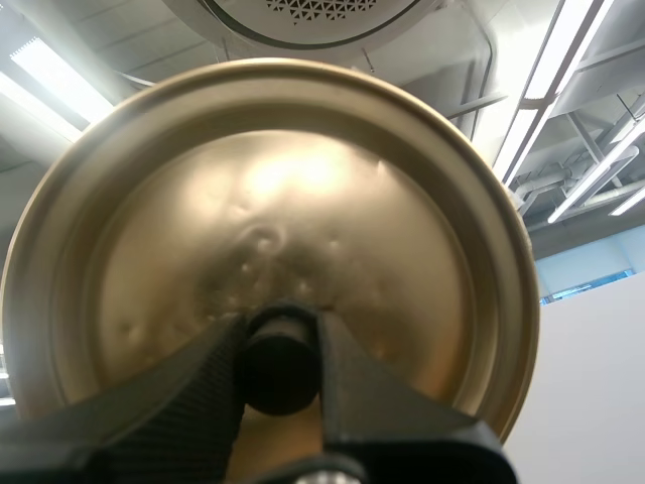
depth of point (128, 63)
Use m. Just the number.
1.508

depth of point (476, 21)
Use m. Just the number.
1.437

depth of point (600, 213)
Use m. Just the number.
3.996

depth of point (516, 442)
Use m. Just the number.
0.398

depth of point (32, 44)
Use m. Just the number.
0.970

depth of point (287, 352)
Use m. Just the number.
0.112

